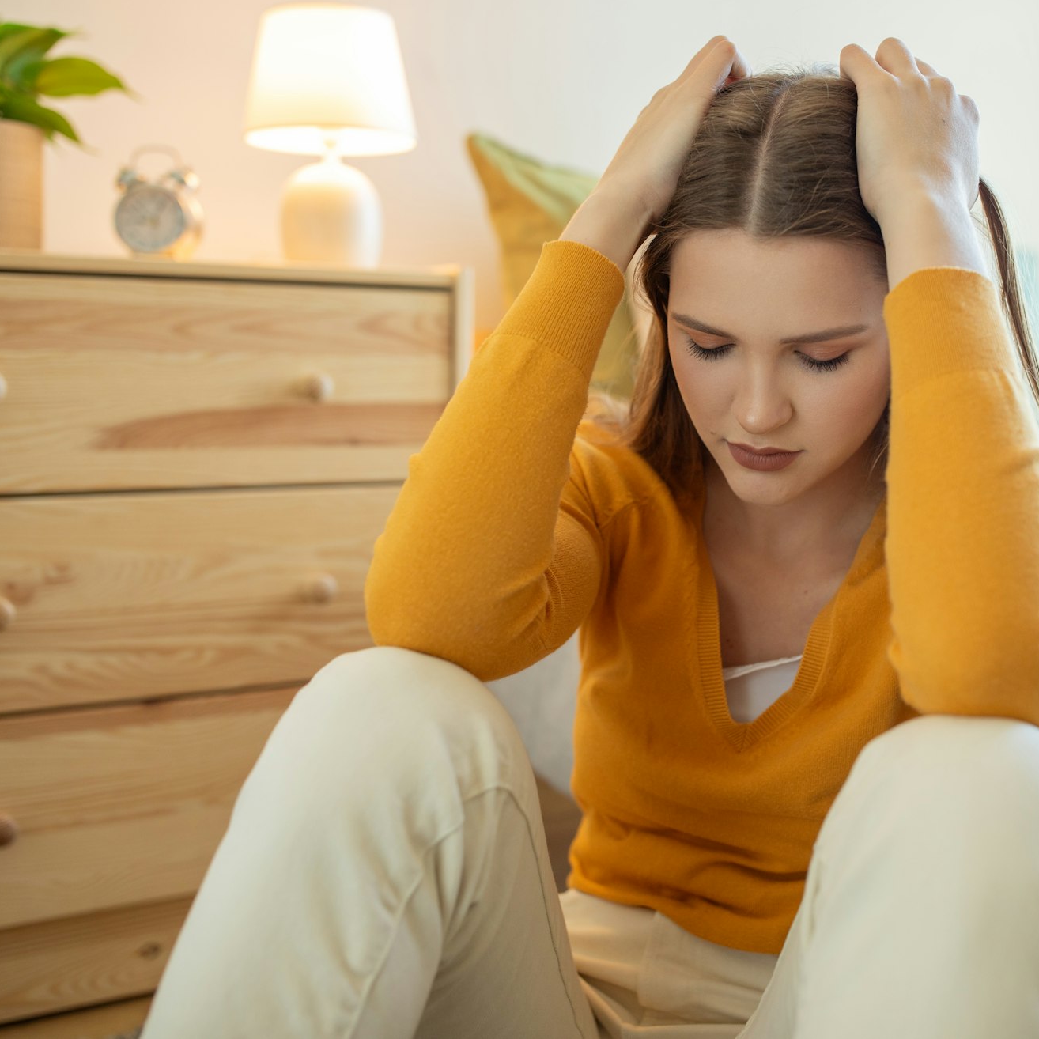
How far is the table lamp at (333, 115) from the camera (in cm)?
150.7
